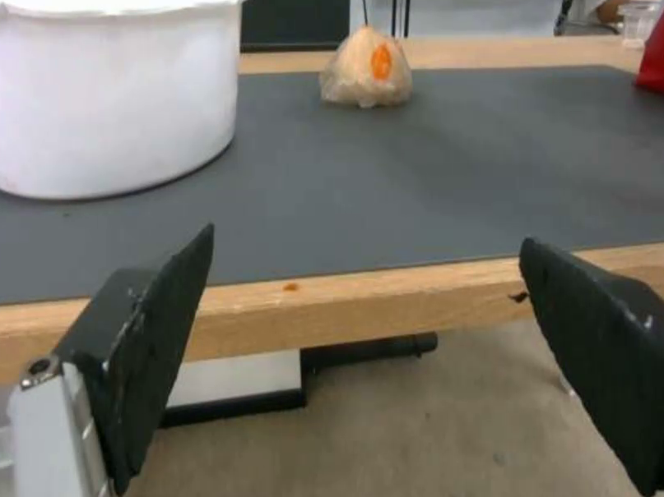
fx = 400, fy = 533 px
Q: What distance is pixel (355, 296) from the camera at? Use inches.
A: ~8.7 in
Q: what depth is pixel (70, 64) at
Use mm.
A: ~240 mm
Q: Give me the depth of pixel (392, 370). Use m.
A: ~1.282 m
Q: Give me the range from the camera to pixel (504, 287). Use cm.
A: ~23.3 cm
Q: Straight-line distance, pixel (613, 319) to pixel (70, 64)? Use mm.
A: ~285 mm
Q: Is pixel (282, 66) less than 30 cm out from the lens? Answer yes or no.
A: no
